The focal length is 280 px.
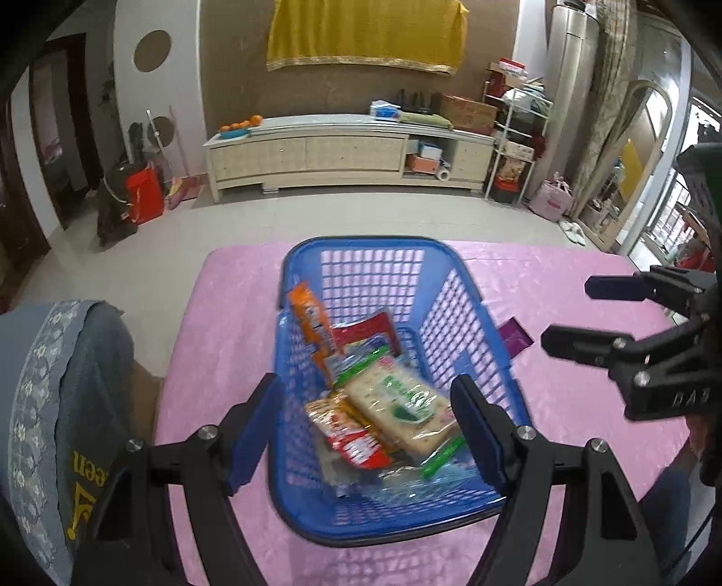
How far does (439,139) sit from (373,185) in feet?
1.707

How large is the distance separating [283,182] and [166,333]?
40.96 inches

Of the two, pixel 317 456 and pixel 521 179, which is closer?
pixel 317 456

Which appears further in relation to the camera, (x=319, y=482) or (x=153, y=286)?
(x=153, y=286)

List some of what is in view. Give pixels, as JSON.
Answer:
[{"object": "dark cloth", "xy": [85, 469]}]

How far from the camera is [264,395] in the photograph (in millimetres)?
93

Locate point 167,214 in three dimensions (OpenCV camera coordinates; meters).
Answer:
(-1.251, -0.561, 1.347)

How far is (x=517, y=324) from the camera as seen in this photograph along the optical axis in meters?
0.382

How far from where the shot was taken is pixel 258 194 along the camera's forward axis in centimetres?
148.6

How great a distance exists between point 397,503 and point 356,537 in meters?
0.074

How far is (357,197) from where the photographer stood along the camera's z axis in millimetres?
1497

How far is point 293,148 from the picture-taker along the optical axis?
4.237ft

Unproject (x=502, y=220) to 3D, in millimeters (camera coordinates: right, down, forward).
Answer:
(842, -513, 1516)

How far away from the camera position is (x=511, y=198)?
5.422ft

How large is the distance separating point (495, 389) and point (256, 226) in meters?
1.334

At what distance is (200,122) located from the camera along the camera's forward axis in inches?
50.09

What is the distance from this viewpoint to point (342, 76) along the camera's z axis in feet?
4.198

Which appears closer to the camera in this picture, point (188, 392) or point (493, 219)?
point (188, 392)
